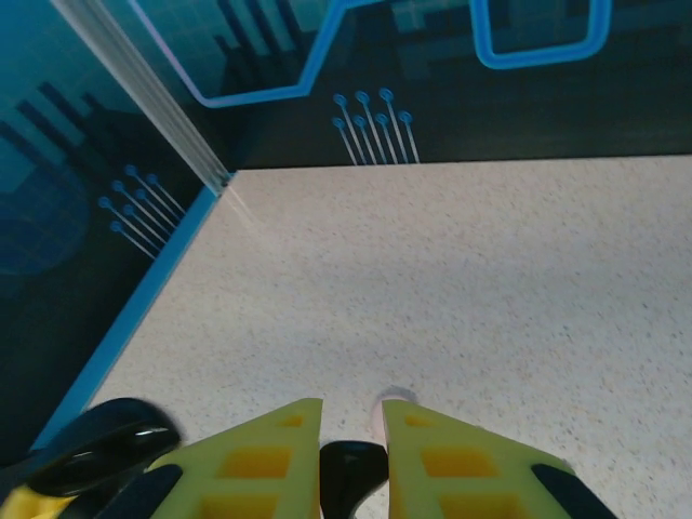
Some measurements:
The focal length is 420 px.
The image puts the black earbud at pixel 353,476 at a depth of 9cm.
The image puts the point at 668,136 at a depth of 50cm.
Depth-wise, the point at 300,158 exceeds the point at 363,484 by 66cm.
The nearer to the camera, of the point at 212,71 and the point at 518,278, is the point at 518,278.
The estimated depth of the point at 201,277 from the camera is 69cm.
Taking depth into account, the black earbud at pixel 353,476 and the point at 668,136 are 59cm apart.
